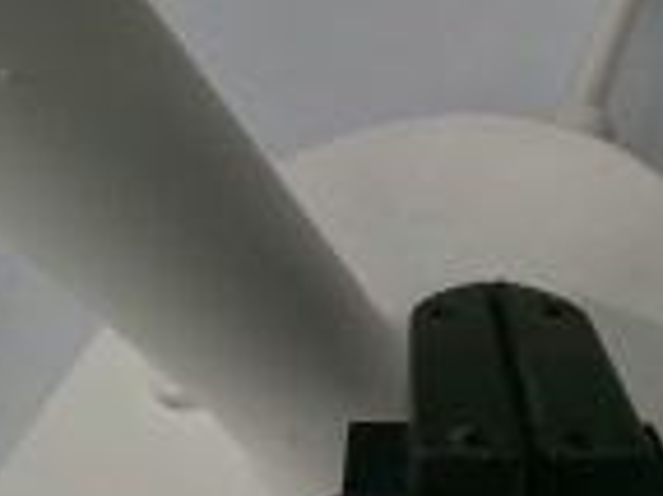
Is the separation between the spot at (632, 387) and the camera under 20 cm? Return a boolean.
true
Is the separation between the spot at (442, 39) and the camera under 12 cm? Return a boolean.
false
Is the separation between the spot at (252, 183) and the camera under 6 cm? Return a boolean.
false
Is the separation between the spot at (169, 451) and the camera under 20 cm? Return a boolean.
true
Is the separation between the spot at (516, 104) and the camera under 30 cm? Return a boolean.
true
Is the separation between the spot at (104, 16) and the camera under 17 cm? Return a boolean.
true
